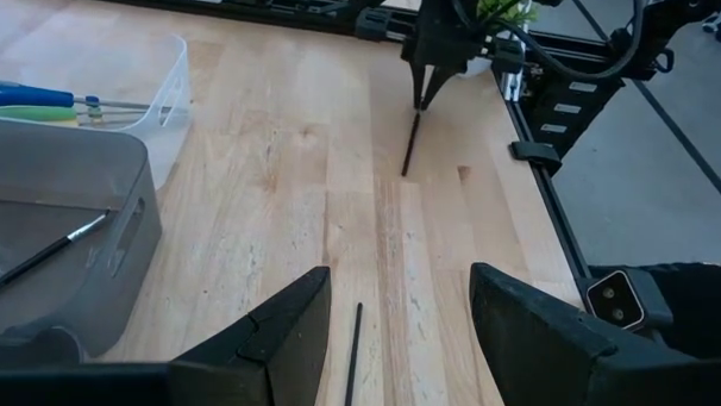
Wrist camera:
Give the range difference of the surface at (x=682, y=223) relative to the thin dark brush @ (x=353, y=361). -> 141.2cm.
Give the range difference of the handle @ (x=409, y=142) relative to the surface at (x=193, y=172). -> 7.1cm.
Give the range difference of the surface at (x=430, y=11) relative to the surface at (x=196, y=254). -> 8.3cm.
Give the range difference of the surface at (x=694, y=30) relative to the surface at (x=496, y=106). -> 277.3cm.
Depth of the surface at (x=622, y=111) from the viewer? -> 221.5cm.
Tell me the distance between the handle @ (x=409, y=142) and the surface at (x=496, y=106). -> 15.8cm.
